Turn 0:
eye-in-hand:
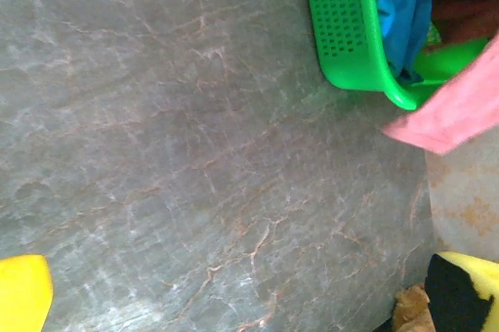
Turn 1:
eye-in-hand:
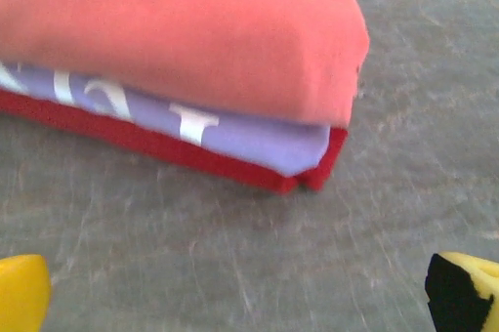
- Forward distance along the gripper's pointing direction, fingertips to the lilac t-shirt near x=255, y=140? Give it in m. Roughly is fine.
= 0.07
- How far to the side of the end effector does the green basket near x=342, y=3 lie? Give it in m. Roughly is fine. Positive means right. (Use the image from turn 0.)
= +0.10
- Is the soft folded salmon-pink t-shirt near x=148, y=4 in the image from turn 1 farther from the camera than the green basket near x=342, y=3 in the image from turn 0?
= No.
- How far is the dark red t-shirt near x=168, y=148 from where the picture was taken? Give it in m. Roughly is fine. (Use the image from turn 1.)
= 0.20
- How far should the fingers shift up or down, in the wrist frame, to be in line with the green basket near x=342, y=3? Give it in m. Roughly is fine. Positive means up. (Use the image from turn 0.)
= +0.02
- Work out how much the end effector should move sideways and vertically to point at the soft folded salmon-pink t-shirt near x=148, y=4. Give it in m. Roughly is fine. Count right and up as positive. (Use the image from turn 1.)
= [-0.04, +0.05]
